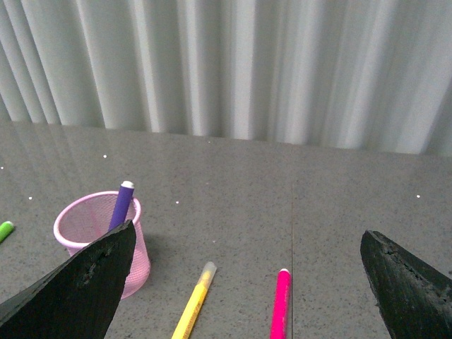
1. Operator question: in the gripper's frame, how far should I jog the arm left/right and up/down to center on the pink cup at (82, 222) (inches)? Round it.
7 inches to the left, then 6 inches down
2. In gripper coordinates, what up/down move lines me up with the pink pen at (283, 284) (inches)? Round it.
8 inches down
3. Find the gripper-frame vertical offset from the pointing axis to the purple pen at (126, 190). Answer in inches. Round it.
4 inches down
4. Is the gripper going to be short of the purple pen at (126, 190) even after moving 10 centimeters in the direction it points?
yes
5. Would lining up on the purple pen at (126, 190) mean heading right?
no
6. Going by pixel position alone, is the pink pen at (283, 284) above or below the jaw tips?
below
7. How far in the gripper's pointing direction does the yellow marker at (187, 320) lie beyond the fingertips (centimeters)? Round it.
10 centimeters
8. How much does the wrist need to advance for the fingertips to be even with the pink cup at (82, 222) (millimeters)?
185 millimeters
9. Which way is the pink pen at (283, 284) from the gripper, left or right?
right
